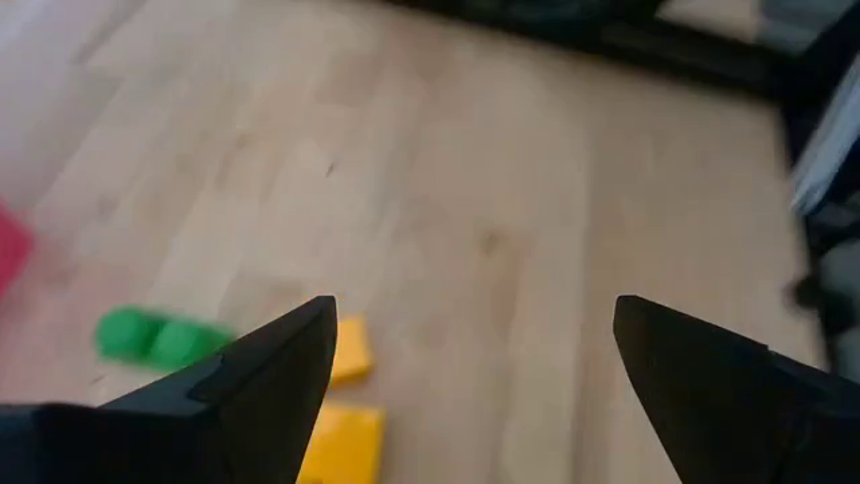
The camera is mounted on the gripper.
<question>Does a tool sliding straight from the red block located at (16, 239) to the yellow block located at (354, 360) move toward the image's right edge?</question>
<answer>yes</answer>
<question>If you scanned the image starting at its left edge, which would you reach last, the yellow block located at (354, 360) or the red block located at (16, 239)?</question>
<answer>the yellow block</answer>
